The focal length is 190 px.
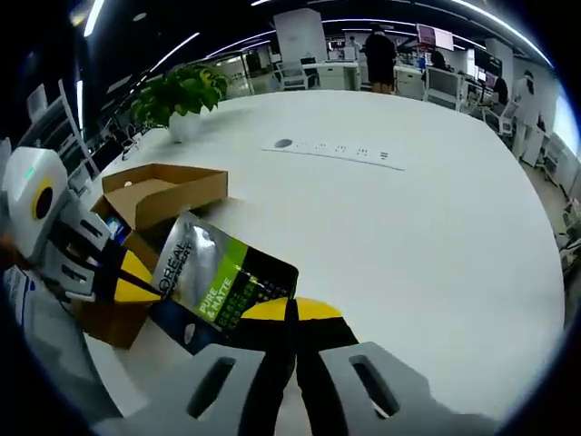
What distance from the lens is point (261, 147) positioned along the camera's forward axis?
40.9 centimetres

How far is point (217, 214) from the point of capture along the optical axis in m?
0.280

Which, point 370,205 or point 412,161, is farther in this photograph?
point 412,161

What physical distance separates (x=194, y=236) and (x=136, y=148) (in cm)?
117.6

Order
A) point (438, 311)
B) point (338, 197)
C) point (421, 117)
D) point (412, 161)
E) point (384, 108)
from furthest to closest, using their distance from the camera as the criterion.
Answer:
point (384, 108), point (421, 117), point (412, 161), point (338, 197), point (438, 311)

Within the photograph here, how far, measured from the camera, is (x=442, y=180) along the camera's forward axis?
0.244 meters

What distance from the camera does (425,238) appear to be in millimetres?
187

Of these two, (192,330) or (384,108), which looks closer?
(192,330)

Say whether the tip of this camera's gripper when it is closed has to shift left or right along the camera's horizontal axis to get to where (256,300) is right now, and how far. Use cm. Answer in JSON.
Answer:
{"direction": "left", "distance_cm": 3.9}

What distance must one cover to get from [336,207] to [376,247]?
0.255ft

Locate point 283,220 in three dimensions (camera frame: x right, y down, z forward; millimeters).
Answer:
(-10, 7, 249)

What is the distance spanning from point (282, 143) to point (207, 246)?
30.9 centimetres

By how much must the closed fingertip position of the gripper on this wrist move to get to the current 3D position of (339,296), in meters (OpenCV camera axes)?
(0.035, 0.023, 0.041)

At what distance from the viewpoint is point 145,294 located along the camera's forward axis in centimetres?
12.2

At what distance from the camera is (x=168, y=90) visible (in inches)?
16.86

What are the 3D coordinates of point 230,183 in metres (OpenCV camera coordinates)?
(-0.110, -0.056, 0.332)

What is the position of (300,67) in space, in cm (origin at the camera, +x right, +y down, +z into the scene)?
(14.5, -237.3, 241.9)

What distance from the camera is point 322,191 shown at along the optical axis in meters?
0.274

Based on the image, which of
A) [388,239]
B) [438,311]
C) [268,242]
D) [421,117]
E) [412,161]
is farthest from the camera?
[421,117]

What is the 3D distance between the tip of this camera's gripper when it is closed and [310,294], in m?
0.054

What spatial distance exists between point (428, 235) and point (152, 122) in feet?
2.648

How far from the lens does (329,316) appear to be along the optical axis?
8.4 centimetres

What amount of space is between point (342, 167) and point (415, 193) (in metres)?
0.127

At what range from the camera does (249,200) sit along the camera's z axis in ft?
0.952

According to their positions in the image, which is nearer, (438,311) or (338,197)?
(438,311)

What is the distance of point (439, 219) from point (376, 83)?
2533 millimetres

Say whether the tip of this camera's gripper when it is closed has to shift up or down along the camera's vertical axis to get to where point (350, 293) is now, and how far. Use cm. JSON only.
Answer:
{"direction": "down", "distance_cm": 2.1}
